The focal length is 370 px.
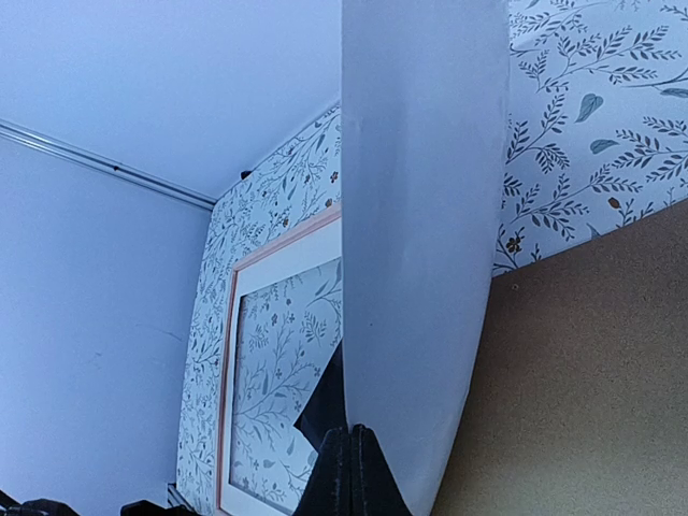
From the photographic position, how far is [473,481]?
222 mm

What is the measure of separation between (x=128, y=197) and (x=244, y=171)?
31.6 cm

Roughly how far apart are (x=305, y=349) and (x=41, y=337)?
63.4 centimetres

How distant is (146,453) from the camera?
0.68 m

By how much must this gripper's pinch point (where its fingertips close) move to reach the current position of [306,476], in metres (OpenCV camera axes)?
(-0.046, 0.195, 0.266)

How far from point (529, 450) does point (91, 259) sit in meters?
0.88

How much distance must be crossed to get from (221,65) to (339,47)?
0.19 metres

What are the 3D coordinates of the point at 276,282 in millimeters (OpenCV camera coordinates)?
(-101, 38, 524)

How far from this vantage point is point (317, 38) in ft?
1.47

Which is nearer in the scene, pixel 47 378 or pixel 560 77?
pixel 560 77

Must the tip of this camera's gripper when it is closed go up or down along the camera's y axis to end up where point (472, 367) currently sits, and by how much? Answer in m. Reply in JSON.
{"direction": "down", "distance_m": 0.029}

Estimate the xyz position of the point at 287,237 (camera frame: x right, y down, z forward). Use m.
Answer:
(-0.083, -0.027, 0.515)

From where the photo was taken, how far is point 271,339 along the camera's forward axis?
19.45 inches

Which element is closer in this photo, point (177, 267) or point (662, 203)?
point (662, 203)

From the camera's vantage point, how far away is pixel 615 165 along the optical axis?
209 mm

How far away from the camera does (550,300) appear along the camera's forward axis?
0.22 metres

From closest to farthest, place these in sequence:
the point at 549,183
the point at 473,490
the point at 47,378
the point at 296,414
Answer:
the point at 473,490, the point at 549,183, the point at 296,414, the point at 47,378

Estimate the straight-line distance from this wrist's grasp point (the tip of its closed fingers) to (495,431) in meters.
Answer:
0.18

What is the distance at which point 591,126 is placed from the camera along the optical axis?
22.9 cm

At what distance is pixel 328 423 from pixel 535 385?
0.22 meters

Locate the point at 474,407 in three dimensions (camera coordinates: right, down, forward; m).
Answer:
(0.094, 0.112, 0.243)

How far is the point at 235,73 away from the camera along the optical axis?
1.697 feet

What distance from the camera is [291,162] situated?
0.60 m

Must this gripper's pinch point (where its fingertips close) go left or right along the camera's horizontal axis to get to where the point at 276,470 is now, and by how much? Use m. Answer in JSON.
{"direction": "left", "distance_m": 0.089}

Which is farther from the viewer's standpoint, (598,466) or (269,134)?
(269,134)

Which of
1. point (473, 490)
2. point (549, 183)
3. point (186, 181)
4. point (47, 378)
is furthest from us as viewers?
point (186, 181)

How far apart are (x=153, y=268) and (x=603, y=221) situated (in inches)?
34.79
